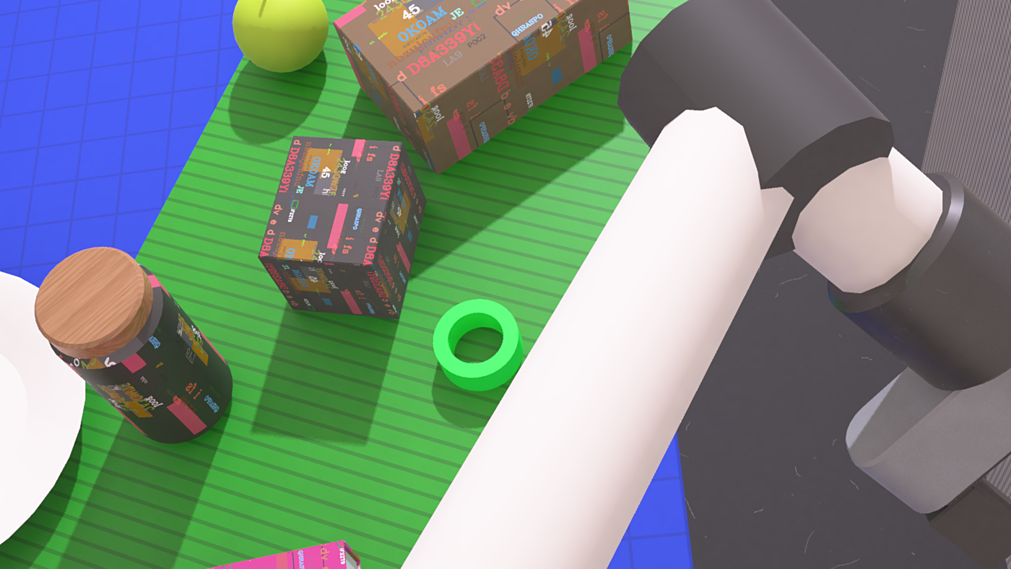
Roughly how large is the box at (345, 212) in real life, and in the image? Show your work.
True size ≈ 10.4 cm
Opposite edges: (322, 312), (363, 140)
Size in pixels = √((363 - 322)² + (312 - 140)²) = 177 px
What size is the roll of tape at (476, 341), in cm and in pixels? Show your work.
True size ≈ 5.2 cm
Opposite edges: (462, 302), (493, 387)
Size in pixels = √((493 - 462)² + (387 - 302)²) = 90 px
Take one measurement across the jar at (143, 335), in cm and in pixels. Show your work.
True size ≈ 6.1 cm
Opposite edges: (92, 387), (176, 303)
Size in pixels = √((176 - 92)² + (387 - 303)²) = 119 px
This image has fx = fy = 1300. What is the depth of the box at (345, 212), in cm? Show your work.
Distance from the camera = focal length × true size / size in pixels = 1300 × 10.4 / 177 = 76.4 cm
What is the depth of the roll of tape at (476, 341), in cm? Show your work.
Distance from the camera = focal length × true size / size in pixels = 1300 × 5.2 / 90 = 75.1 cm
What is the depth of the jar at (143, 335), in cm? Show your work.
Distance from the camera = focal length × true size / size in pixels = 1300 × 6.1 / 119 = 66.6 cm
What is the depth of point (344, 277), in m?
0.727
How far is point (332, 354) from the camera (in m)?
0.762
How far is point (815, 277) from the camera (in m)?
1.687
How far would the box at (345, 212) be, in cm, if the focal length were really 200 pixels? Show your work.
Distance from the camera = focal length × true size / size in pixels = 200 × 10.4 / 177 = 11.8 cm
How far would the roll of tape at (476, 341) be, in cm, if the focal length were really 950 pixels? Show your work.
Distance from the camera = focal length × true size / size in pixels = 950 × 5.2 / 90 = 54.9 cm
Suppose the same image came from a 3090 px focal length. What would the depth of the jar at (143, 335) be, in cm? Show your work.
Distance from the camera = focal length × true size / size in pixels = 3090 × 6.1 / 119 = 158.4 cm
